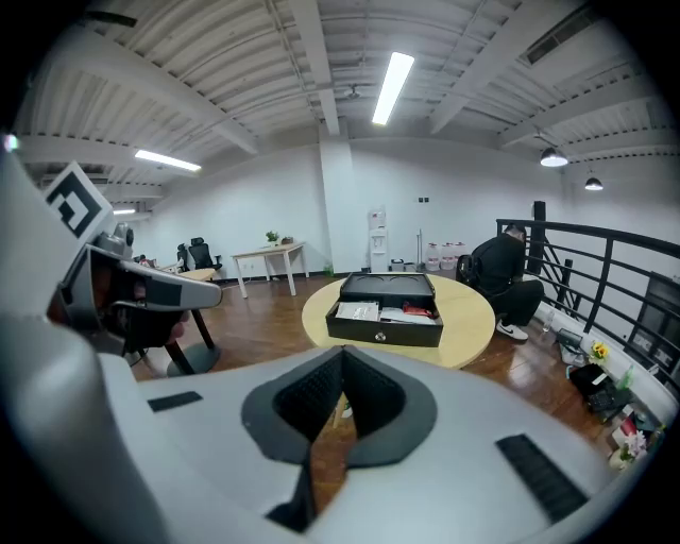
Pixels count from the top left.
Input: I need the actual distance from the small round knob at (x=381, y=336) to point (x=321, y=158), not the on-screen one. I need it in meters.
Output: 3.1
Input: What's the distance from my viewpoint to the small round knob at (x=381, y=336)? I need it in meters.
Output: 0.3
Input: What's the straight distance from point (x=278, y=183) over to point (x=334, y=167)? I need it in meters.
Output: 1.2
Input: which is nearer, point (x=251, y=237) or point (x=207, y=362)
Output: point (x=207, y=362)
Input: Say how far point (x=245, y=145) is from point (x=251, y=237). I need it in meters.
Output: 1.9
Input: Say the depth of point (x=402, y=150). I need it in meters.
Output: 2.5
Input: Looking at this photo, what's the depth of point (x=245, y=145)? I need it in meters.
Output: 2.3
